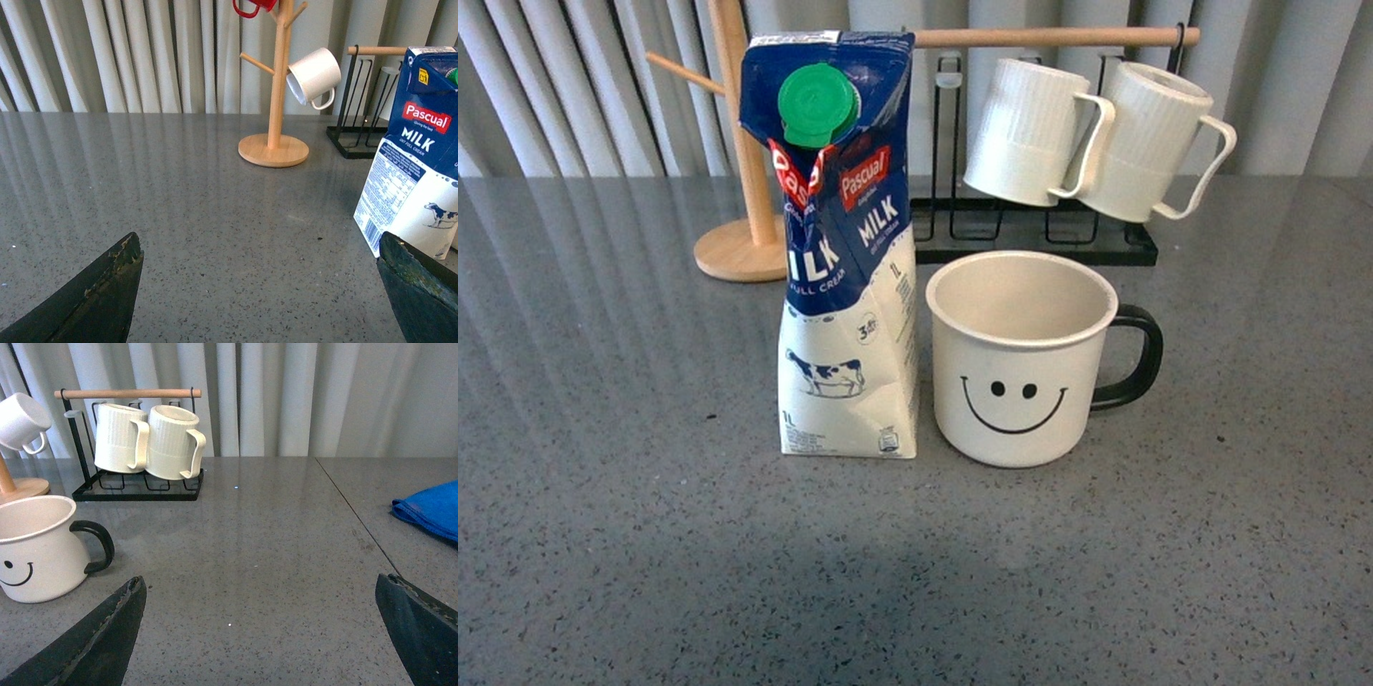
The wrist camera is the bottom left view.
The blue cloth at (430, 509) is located 43.8 cm from the end effector's fingertips.
